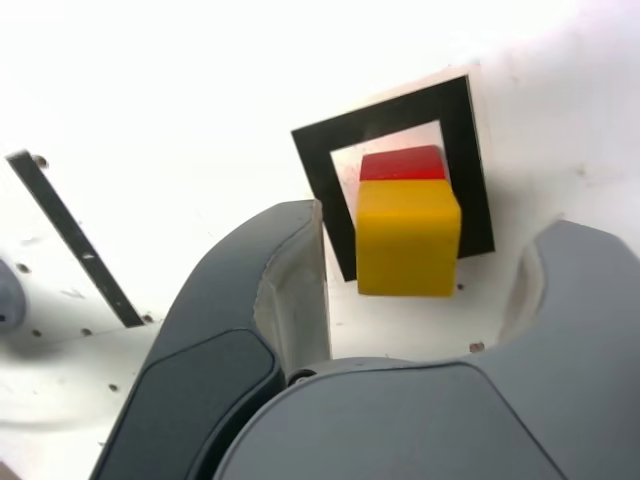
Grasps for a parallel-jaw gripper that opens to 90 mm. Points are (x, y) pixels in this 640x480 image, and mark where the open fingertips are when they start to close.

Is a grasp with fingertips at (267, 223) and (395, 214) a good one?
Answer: No

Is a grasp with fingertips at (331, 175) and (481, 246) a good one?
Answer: Yes

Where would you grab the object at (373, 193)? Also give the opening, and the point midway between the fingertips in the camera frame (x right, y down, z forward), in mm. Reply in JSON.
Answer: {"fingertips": [[336, 220], [472, 220]], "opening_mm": 65, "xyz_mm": [42, -10, 189]}

